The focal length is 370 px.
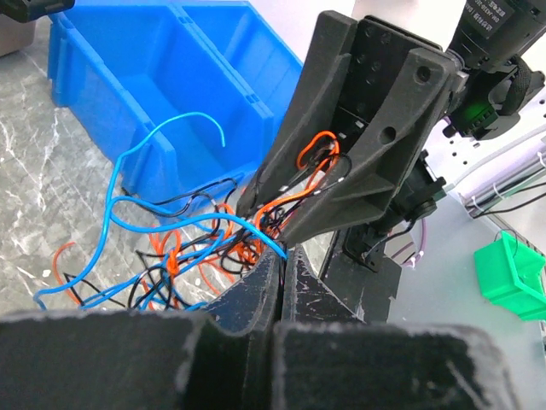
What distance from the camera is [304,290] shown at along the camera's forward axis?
0.306ft

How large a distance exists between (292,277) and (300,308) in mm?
22

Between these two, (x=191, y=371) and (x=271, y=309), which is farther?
(x=271, y=309)

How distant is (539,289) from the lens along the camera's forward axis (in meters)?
0.70

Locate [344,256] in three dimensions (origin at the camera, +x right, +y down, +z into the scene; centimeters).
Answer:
(10.7, 7.7, 54.4)

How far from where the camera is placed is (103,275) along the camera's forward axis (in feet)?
1.24

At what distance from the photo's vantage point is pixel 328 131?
0.23m

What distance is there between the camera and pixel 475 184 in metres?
0.80

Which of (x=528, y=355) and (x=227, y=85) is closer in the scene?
(x=227, y=85)

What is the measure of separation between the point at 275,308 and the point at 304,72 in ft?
0.51

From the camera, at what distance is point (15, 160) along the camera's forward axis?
39.6 centimetres

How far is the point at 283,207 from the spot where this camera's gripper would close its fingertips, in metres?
0.05

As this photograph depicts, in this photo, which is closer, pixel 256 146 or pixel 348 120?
pixel 348 120

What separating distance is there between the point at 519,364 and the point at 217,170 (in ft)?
2.04

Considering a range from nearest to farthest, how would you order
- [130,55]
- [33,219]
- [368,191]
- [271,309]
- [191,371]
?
1. [191,371]
2. [271,309]
3. [368,191]
4. [33,219]
5. [130,55]

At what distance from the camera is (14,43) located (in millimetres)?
442

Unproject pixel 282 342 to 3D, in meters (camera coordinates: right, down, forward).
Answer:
(0.001, 0.012, 0.033)

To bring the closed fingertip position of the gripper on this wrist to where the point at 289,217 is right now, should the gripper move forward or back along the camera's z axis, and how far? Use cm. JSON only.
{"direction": "forward", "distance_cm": 3.7}

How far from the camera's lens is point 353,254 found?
1.800ft

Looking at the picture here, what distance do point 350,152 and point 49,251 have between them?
0.32 metres

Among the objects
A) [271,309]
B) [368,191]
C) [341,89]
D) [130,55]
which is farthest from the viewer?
[130,55]

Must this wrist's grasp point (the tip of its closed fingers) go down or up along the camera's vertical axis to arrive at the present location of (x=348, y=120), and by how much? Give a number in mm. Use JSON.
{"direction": "up", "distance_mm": 69}

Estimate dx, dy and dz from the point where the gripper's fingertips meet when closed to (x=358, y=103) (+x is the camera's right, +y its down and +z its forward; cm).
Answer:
(4.4, -7.8, 6.4)

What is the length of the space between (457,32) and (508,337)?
63.0cm

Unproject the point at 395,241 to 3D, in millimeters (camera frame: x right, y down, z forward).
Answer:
(214, 63, 625)

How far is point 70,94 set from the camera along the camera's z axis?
1.428 ft
